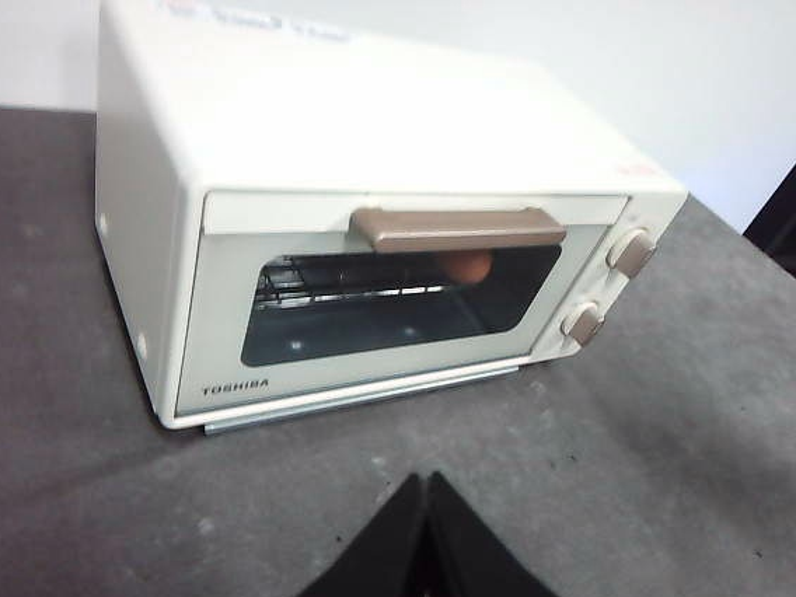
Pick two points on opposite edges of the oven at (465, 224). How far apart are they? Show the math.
True size ≈ 42.5 cm
Endpoints: (95, 213), (665, 230)
Apparent size = √((665 − 95)² + (230 − 213)²) = 570 px
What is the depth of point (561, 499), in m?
0.489
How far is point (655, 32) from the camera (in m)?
0.945
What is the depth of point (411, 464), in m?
0.463
